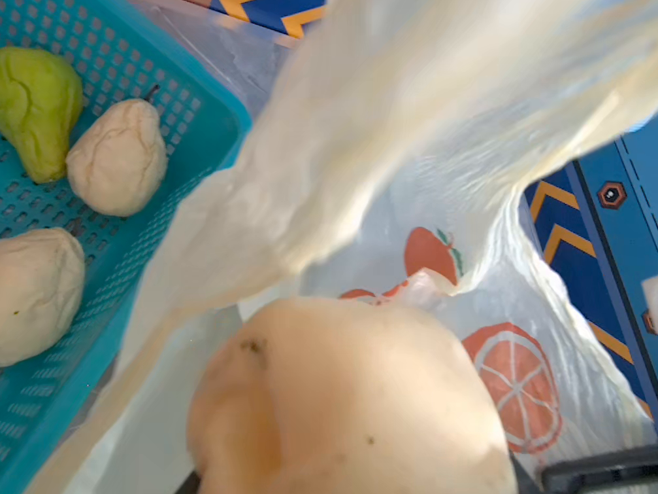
**depth check: the spot at <267, 29> vs the spot at <147, 24>, which is farther
Reply in plain English.**
The spot at <267, 29> is the farther one.

**Checking: how far is the spot at <198, 165> from my camera right now? A rough figure will do. Reply in plain English.**
Maybe 0.39 m.

**Which is farther away in this picture, the spot at <244, 19> or the spot at <164, 159>? Reply in plain English.**
The spot at <244, 19> is further.

